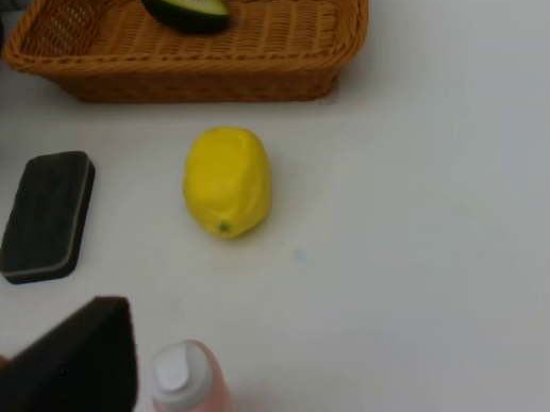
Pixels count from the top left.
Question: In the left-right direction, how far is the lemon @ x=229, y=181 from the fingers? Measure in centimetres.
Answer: left by 7.5 cm

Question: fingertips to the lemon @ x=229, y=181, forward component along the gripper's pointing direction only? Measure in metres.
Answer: about 0.287 m

